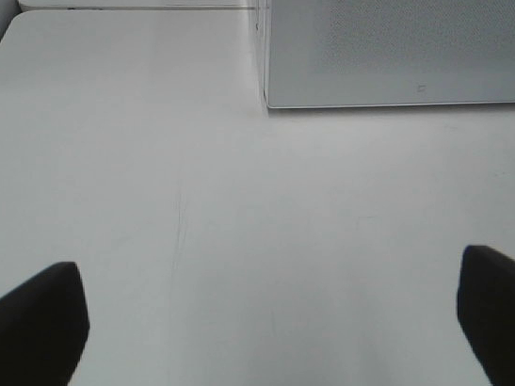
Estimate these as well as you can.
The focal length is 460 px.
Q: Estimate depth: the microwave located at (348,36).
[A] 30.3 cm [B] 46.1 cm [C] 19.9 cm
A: B
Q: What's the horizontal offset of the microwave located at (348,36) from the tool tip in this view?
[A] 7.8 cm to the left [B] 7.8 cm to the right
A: B
